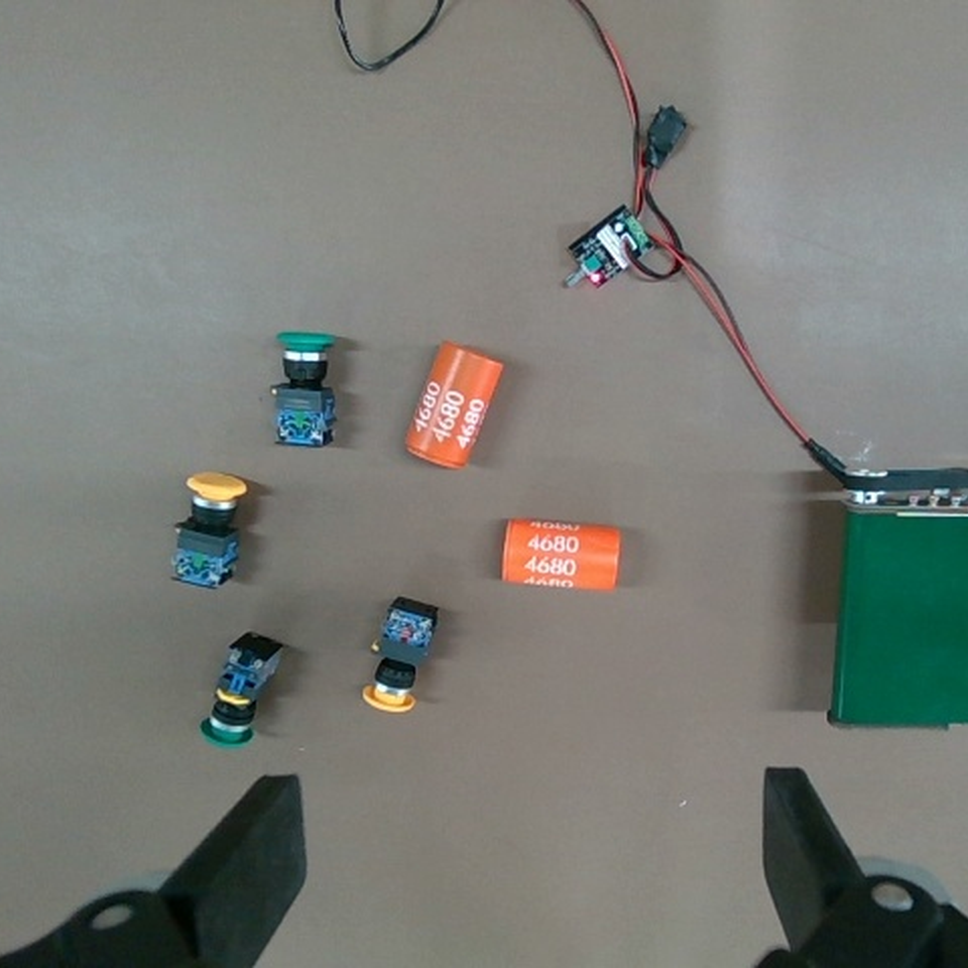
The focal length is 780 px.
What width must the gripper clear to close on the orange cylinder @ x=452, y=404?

4.3 cm

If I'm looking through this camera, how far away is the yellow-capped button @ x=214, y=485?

55.2 cm

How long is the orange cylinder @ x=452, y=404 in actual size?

7.8 cm

